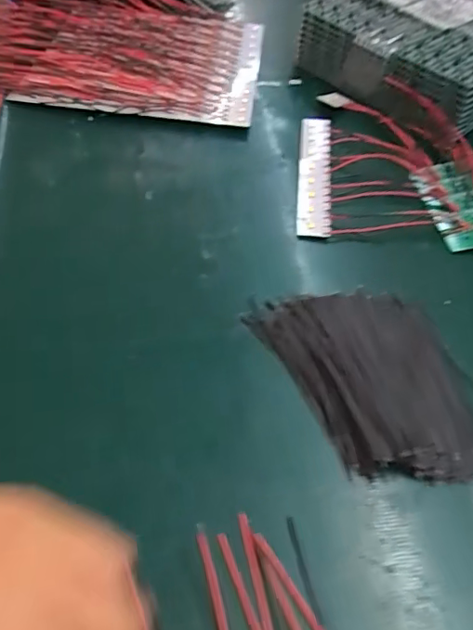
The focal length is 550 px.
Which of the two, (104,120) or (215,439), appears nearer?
(215,439)

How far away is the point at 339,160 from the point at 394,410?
0.241 metres

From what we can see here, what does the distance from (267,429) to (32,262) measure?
20.4 centimetres

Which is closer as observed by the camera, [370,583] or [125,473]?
[370,583]

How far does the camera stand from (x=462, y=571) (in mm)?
265

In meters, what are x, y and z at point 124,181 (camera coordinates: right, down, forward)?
(-0.088, -0.106, 0.431)

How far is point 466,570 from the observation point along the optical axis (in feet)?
0.869

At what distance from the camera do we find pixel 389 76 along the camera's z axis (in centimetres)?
48.9

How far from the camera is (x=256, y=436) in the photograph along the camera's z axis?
30.4 centimetres

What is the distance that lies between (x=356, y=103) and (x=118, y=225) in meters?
0.261

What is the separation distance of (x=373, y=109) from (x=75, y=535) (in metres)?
0.444

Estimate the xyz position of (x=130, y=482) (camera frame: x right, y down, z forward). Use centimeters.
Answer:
(-5.6, 8.8, 29.3)

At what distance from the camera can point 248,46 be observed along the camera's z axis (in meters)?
0.583

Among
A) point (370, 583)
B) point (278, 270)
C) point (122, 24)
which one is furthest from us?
point (122, 24)

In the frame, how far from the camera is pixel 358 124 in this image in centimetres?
49.0

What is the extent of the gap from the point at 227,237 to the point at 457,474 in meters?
0.218

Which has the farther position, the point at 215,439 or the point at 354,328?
the point at 354,328

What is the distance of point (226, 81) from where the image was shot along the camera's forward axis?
53.7 cm

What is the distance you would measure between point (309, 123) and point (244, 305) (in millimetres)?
223

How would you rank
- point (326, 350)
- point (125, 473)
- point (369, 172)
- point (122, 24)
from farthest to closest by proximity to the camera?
point (122, 24), point (369, 172), point (326, 350), point (125, 473)

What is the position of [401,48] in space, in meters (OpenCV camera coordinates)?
(0.150, -0.242, 0.482)

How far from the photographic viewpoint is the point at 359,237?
0.406 metres

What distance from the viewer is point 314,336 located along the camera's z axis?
0.332m
